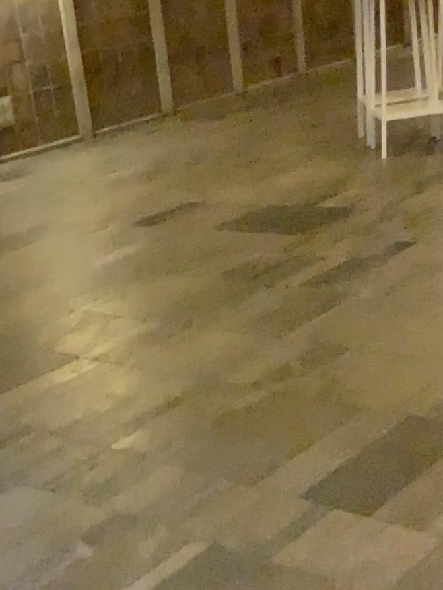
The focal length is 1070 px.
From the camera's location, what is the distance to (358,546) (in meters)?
2.66

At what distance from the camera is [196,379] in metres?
3.89

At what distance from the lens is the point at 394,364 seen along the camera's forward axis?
3.80 meters

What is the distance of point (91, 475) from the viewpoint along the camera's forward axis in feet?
10.7

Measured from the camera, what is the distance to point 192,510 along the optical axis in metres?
2.96

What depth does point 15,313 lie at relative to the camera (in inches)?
194

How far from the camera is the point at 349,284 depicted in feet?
15.6
